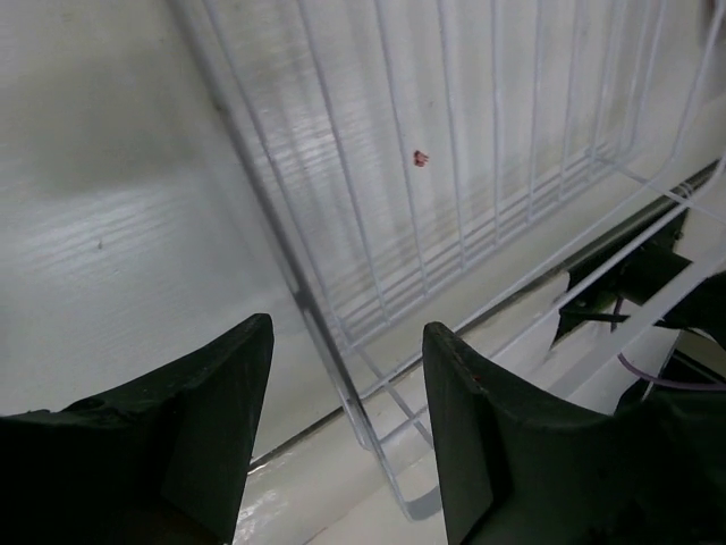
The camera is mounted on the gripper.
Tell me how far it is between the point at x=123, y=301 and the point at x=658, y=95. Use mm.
The point at x=123, y=301 and the point at x=658, y=95 sit about 410 mm from each other.

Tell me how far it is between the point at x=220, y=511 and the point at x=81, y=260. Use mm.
The point at x=220, y=511 and the point at x=81, y=260 sit about 122 mm from each other.

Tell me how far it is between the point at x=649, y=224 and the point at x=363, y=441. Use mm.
The point at x=649, y=224 and the point at x=363, y=441 sit about 364 mm from each other.

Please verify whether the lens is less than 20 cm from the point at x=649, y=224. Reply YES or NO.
NO

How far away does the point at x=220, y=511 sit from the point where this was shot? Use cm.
In camera coordinates, the point at x=220, y=511 has a depth of 10.0 cm.

